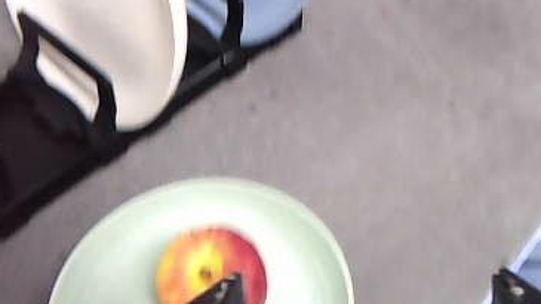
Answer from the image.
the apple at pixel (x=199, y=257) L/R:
left
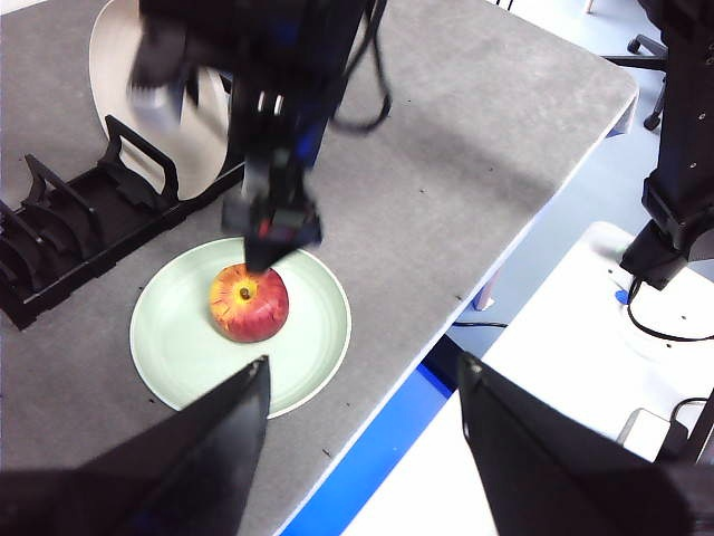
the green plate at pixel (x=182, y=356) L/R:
left
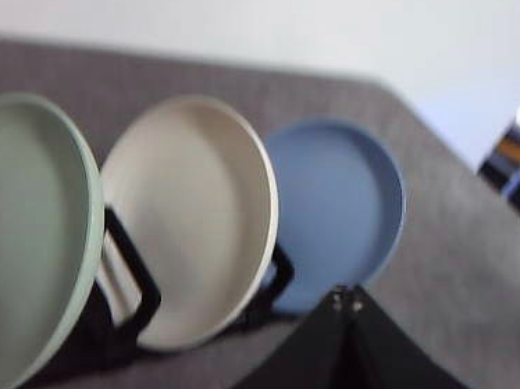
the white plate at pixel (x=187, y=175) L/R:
left
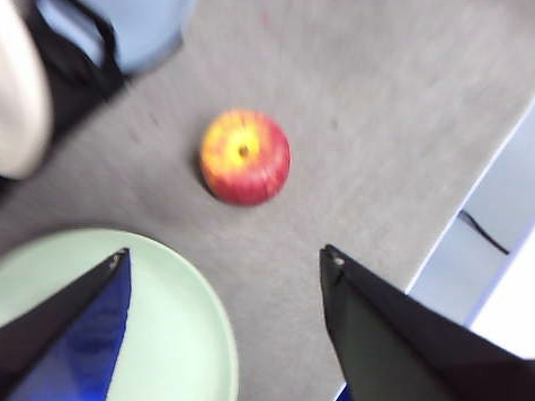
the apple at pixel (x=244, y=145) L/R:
right
